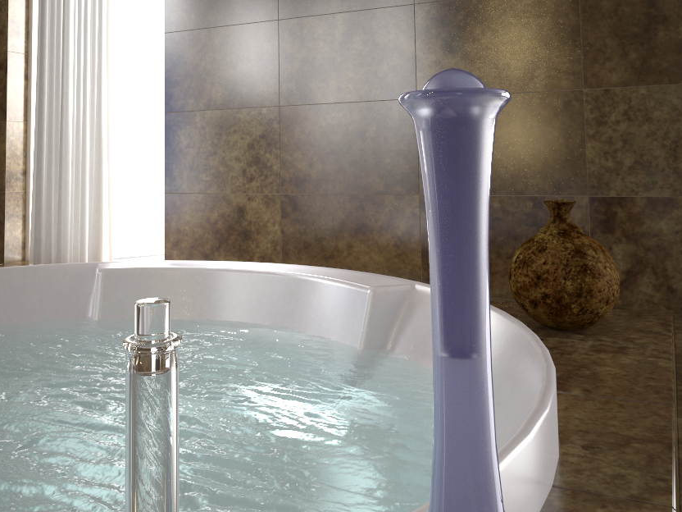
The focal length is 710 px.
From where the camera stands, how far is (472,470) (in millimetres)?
344

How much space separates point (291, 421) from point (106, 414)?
0.31 m

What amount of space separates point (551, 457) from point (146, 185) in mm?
3440

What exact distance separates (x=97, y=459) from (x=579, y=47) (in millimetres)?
1966

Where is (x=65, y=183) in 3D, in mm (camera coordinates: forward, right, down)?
(3290, -1287, -335)

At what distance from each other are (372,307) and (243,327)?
396 mm

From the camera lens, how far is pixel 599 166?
236 cm

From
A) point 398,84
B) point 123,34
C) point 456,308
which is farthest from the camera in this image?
point 123,34

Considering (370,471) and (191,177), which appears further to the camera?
(191,177)

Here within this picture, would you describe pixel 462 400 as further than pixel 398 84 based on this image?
No

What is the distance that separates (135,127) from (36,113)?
661 mm

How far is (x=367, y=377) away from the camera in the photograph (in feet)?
4.71

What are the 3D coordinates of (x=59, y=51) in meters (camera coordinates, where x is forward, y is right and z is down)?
(3.23, -1.35, -0.96)

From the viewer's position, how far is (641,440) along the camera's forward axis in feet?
3.28

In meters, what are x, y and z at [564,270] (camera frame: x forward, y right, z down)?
(1.50, 0.46, 0.03)

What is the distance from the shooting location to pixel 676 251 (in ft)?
7.57

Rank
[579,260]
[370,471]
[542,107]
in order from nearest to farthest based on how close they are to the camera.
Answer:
[370,471] < [579,260] < [542,107]

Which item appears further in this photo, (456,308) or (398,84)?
(398,84)

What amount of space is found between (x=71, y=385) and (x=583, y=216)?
1.70 meters

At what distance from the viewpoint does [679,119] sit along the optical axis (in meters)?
2.24

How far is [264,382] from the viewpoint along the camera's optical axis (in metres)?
1.42

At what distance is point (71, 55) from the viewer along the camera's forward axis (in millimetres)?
3231

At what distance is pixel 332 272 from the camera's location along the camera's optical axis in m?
1.84
